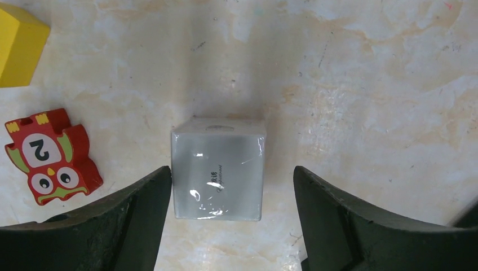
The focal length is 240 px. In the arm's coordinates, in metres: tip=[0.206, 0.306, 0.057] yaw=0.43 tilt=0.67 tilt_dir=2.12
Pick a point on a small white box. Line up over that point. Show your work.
Small white box: pixel (217, 158)
Where the gripper would land: (232, 170)
Error right in the image: about -0.007 m
Error up in the image: about 0.011 m
Image right, in the arm's axes = (cos(yaw), sin(yaw)) = (cos(0.43), sin(0.43)) = (0.909, 0.417)
Image up, in the arm's axes = (-sin(yaw), cos(yaw)) = (-0.417, 0.909)
Move = error right * image right + error up * image up = -0.007 * (0.909, 0.417) + 0.011 * (-0.417, 0.909) = (-0.011, 0.007) m
Goal = tip + move = (0.206, 0.306) + (-0.011, 0.007) = (0.195, 0.313) m
Distance to move = sqrt((-0.011)^2 + 0.007^2) = 0.013 m
Lined up before the move (within 0.02 m)? 0.013 < 0.02, so yes
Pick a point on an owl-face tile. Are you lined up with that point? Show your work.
Owl-face tile: pixel (51, 155)
Where the gripper would land: (232, 170)
Error right in the image: about -0.140 m
Error up in the image: about -0.002 m
Image right, in the arm's axes = (cos(yaw), sin(yaw)) = (cos(0.43), sin(0.43)) = (0.909, 0.417)
Image up, in the arm's axes = (-sin(yaw), cos(yaw)) = (-0.417, 0.909)
Move = error right * image right + error up * image up = -0.140 * (0.909, 0.417) + (-0.002) * (-0.417, 0.909) = (-0.126, -0.060) m
Goal = tip + move = (0.206, 0.306) + (-0.126, -0.060) = (0.080, 0.246) m
Distance to move = sqrt((-0.126)^2 + (-0.060)^2) = 0.140 m
Lined up (within 0.02 m)? 0.140 >= 0.02, so no
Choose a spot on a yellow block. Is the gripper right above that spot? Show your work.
Yellow block: pixel (17, 51)
Where the gripper would land: (232, 170)
Error right in the image: about -0.147 m
Error up in the image: about 0.073 m
Image right, in the arm's axes = (cos(yaw), sin(yaw)) = (cos(0.43), sin(0.43)) = (0.909, 0.417)
Image up, in the arm's axes = (-sin(yaw), cos(yaw)) = (-0.417, 0.909)
Move = error right * image right + error up * image up = -0.147 * (0.909, 0.417) + 0.073 * (-0.417, 0.909) = (-0.164, 0.005) m
Goal = tip + move = (0.206, 0.306) + (-0.164, 0.005) = (0.042, 0.311) m
Distance to move = sqrt((-0.164)^2 + 0.005^2) = 0.164 m
Lined up (within 0.02 m)? 0.164 >= 0.02, so no
